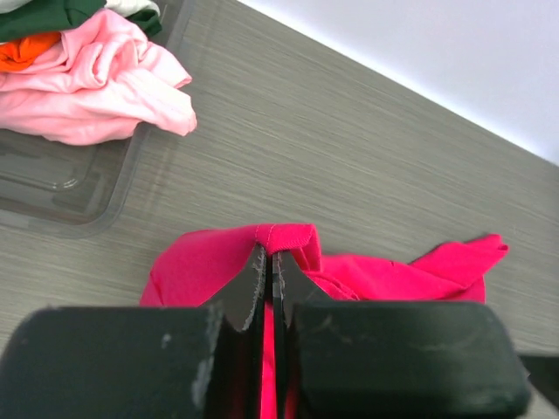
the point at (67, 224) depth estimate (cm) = 38
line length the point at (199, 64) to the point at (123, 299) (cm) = 34
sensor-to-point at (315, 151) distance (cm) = 54
